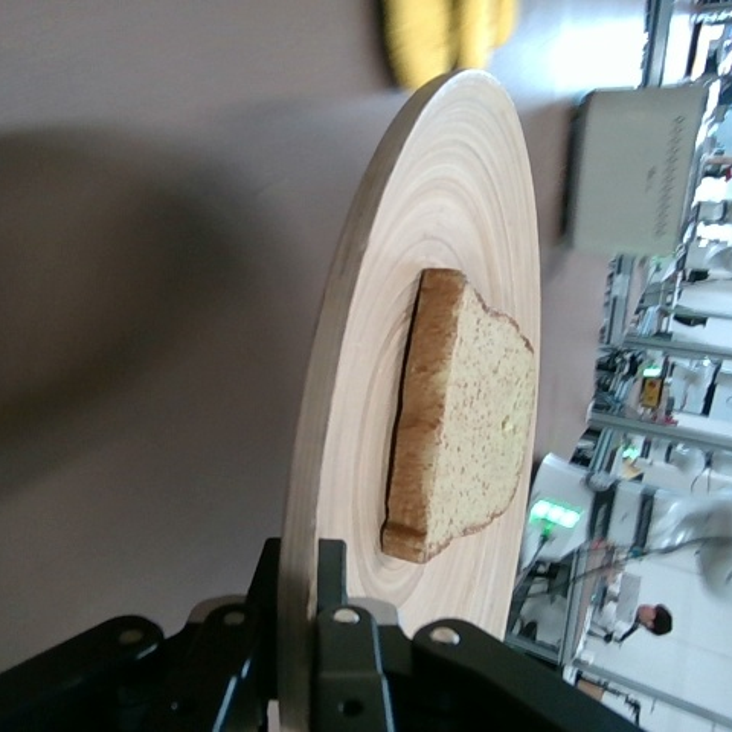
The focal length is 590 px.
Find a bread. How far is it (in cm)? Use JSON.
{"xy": [473, 410], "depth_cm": 24.3}
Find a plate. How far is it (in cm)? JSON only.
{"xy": [458, 200], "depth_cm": 23.2}
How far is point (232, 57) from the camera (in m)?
0.276
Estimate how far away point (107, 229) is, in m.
0.235
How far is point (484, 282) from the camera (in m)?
0.276
